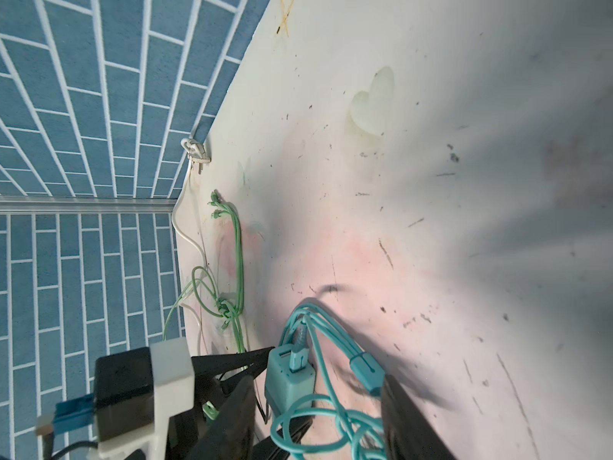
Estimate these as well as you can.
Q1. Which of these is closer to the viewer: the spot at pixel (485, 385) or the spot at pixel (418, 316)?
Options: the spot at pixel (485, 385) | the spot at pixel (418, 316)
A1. the spot at pixel (485, 385)

